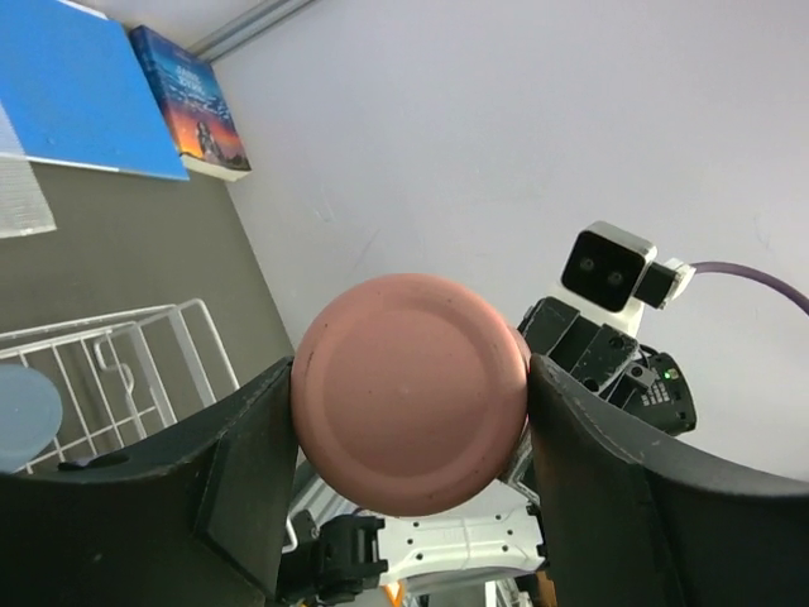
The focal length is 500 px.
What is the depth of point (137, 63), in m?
0.69
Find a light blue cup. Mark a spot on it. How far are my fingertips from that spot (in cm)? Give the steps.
Where the fingertips would meet: pixel (414, 368), depth: about 14.9 cm
Light blue cup: pixel (29, 395), depth: about 27.7 cm
Ahead = object depth - fingertip depth = 27.7 - 14.9 = 12.8 cm
Right of the fingertips: about -21.7 cm
Down from the fingertips: about 3.2 cm
Distance = sqrt(ahead^2 + right^2 + down^2) = sqrt(12.8^2 + (-21.7)^2 + 3.2^2) = 25.4 cm
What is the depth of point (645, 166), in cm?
71.9
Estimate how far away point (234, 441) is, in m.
0.09
